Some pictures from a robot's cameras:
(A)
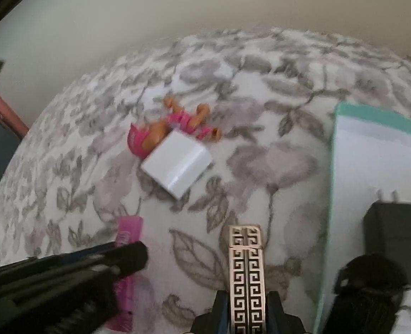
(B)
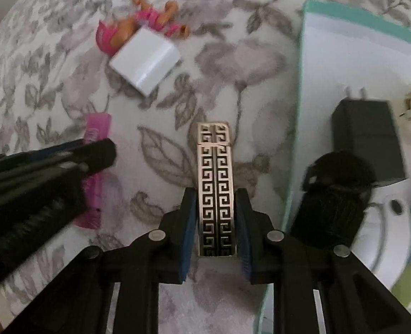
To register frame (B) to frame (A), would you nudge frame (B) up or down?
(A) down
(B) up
A

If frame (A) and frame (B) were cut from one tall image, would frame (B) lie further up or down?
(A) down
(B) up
A

